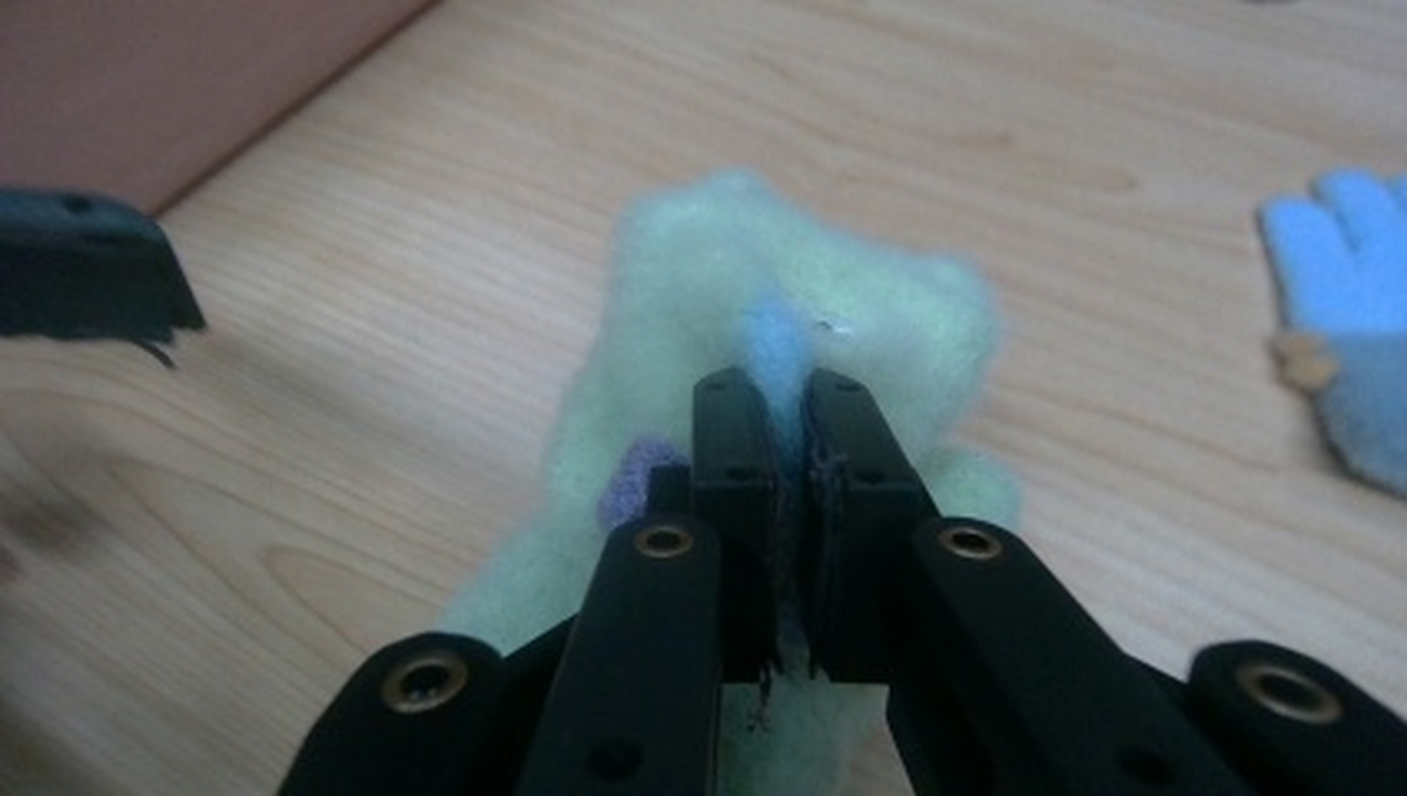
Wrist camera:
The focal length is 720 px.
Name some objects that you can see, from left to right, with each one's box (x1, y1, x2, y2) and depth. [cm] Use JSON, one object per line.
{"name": "brown box", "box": [0, 0, 431, 212], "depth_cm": 19.2}
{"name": "blue glove", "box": [1261, 169, 1407, 498], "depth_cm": 21.3}

